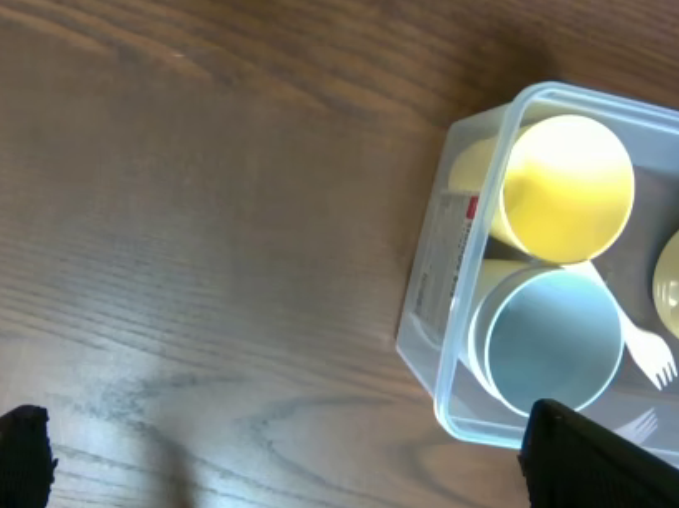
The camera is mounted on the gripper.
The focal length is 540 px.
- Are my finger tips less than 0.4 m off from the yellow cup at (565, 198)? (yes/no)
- yes
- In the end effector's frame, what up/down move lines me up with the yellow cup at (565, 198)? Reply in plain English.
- The TCP, moving up or down in the tool frame to center on the yellow cup at (565, 198), needs to go 0.044 m down.
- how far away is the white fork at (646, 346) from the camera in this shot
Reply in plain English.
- Measured from the camera, the white fork at (646, 346) is 0.396 m away.
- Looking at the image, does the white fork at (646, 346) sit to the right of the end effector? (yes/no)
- yes
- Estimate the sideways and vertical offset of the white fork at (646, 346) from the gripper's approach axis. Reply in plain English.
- To line the gripper up with the white fork at (646, 346) in its own frame, it should move 0.275 m right and 0.173 m down.
